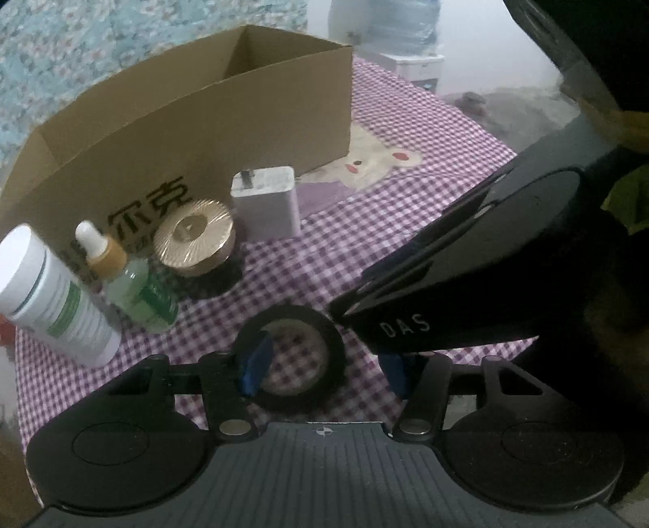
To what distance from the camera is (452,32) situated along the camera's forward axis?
3.440 feet

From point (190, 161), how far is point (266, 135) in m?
0.060

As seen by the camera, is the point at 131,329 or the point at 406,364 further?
the point at 131,329

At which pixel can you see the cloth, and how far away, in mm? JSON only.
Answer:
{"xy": [385, 220], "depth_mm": 230}

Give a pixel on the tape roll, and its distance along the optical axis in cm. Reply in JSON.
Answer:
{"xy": [292, 314], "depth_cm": 18.5}

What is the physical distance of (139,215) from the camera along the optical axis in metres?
0.187

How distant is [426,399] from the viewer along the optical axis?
73 mm

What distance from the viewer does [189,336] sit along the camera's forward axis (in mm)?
180

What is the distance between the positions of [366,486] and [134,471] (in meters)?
0.045

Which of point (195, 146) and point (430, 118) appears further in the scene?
point (430, 118)

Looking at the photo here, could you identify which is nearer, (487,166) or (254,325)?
(254,325)

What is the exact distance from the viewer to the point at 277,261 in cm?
21.1

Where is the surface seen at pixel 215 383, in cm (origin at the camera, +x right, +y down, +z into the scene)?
(-3.2, 3.4, 8.1)

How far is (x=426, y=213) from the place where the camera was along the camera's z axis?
233 mm

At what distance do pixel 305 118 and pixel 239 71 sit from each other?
207mm

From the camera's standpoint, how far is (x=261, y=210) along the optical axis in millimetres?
199

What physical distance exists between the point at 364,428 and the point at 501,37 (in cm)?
204.9

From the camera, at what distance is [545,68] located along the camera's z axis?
1535mm

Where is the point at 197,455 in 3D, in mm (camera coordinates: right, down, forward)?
(-26, 38, 49)
